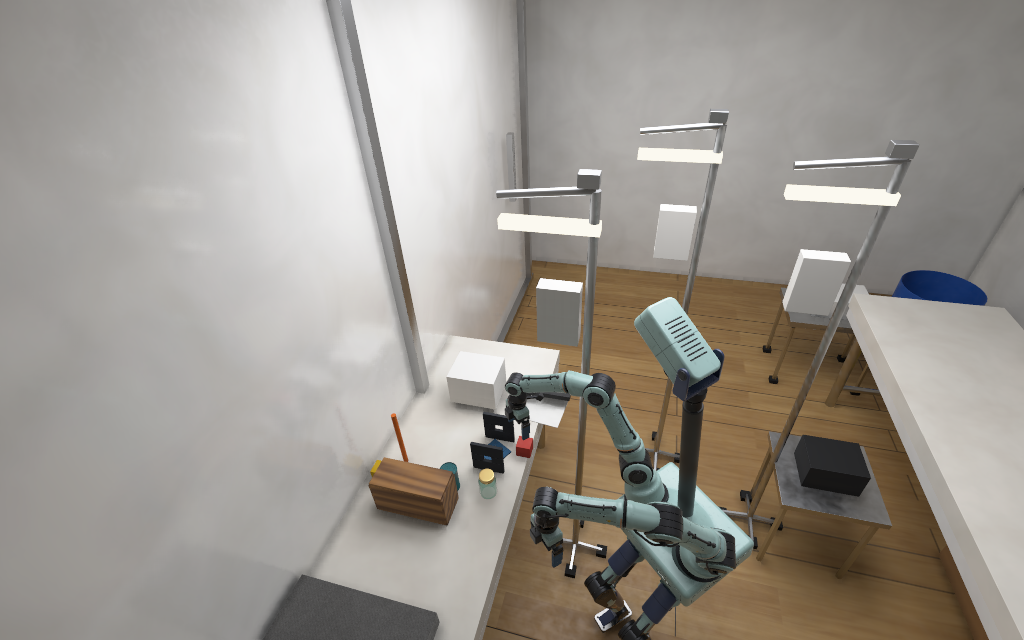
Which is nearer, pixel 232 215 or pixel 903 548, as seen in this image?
pixel 232 215

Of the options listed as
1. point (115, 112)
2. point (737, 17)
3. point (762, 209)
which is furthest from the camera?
point (762, 209)

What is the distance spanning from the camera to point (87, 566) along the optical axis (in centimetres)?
95.5

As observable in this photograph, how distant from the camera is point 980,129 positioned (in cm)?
319.9

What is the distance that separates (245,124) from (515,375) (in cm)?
107.1

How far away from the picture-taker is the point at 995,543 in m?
1.642

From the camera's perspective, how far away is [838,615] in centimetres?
213.8

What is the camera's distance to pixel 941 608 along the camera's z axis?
2141mm

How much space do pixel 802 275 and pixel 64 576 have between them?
6.780 ft

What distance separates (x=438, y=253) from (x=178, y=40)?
1.473 metres

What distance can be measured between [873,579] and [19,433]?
3.032 meters

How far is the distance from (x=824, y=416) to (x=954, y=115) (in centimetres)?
215.5

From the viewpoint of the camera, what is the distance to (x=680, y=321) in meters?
1.213

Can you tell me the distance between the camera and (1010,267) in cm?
335.1

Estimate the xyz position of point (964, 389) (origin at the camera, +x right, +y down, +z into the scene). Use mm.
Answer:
(2021, 310, 2191)

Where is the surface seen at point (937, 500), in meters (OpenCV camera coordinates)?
(1.619, 0.687, 1.867)

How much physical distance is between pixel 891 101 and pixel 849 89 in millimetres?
278

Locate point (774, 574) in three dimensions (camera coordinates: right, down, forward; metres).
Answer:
(1.224, 1.186, 2.287)

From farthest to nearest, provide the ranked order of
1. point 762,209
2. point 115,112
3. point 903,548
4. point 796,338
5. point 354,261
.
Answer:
point 762,209 → point 796,338 → point 903,548 → point 354,261 → point 115,112

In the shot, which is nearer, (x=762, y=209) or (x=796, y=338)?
(x=796, y=338)

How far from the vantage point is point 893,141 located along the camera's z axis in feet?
4.524

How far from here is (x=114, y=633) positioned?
3.365 ft

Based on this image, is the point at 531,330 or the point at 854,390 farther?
the point at 531,330
